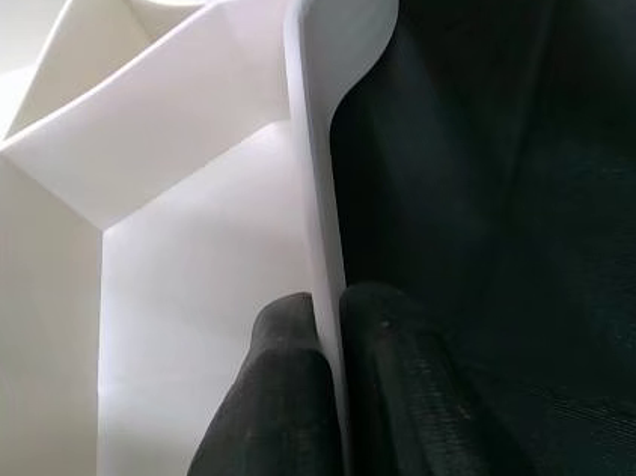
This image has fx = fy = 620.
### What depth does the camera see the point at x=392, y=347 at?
70 mm

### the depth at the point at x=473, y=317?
131 mm

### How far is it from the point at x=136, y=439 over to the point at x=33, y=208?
60 mm

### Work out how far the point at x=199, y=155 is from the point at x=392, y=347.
100 mm

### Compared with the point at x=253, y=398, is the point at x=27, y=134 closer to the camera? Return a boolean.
false

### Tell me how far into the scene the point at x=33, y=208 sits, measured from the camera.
143 mm

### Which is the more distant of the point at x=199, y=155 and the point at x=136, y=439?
the point at x=199, y=155

